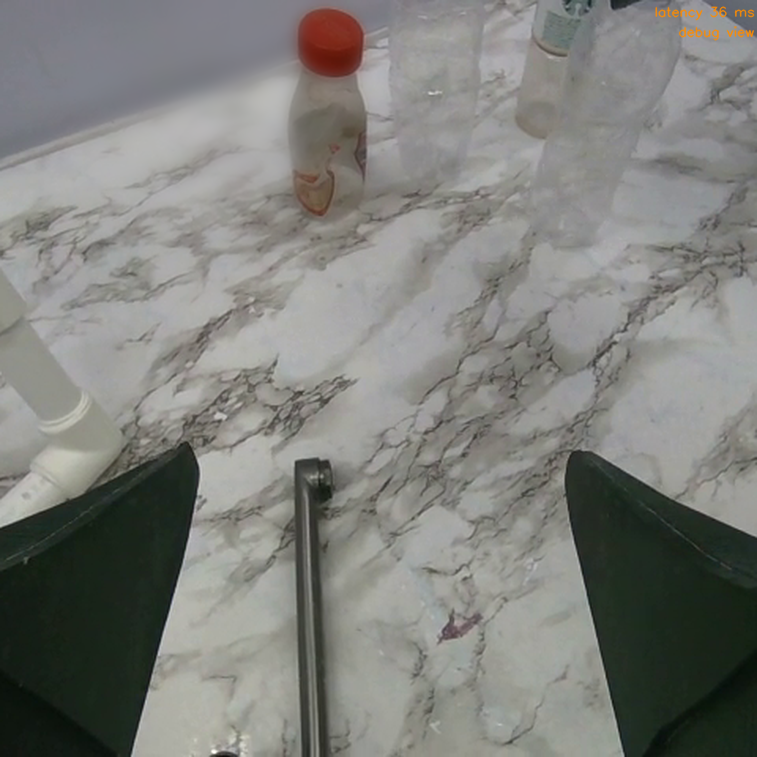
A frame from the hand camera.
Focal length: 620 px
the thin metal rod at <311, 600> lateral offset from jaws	4.5 cm left.
